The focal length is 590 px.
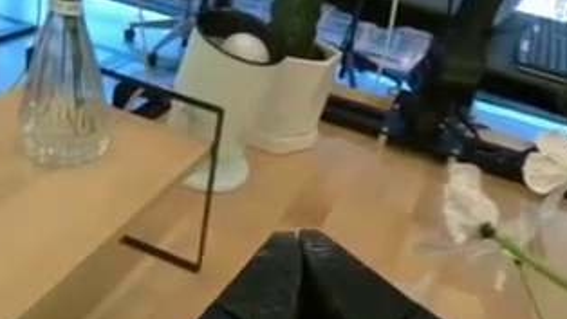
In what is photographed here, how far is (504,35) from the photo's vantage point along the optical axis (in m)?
1.344

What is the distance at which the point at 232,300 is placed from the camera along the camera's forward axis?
0.247 feet

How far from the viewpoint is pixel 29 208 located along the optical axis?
0.381 metres

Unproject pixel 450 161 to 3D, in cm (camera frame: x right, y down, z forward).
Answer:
(25.1, 0.3, 91.1)

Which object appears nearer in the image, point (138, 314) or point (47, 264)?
point (47, 264)

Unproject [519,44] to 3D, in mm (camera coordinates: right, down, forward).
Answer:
(499, -246, 1284)

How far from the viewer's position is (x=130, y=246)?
599 millimetres

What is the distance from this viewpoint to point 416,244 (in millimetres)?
705

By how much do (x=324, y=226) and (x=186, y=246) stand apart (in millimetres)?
172

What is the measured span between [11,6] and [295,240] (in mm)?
3999

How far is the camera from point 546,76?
1161 millimetres

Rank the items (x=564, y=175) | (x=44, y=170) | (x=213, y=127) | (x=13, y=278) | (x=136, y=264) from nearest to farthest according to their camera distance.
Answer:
1. (x=564, y=175)
2. (x=13, y=278)
3. (x=44, y=170)
4. (x=213, y=127)
5. (x=136, y=264)

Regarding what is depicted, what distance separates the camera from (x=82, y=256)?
351 millimetres

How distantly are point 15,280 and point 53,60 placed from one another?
0.166 metres

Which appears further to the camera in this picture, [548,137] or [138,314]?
[138,314]

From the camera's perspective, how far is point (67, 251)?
0.353 meters

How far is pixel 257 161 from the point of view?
31.63 inches

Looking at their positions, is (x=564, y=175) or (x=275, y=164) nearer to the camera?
(x=564, y=175)

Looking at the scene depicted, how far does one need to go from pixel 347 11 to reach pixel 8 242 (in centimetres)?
105.1

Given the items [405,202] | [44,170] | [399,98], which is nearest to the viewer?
[44,170]

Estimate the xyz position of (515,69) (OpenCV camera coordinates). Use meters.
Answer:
(0.451, -0.177, 1.178)

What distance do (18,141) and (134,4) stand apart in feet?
11.508

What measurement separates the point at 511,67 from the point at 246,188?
700mm
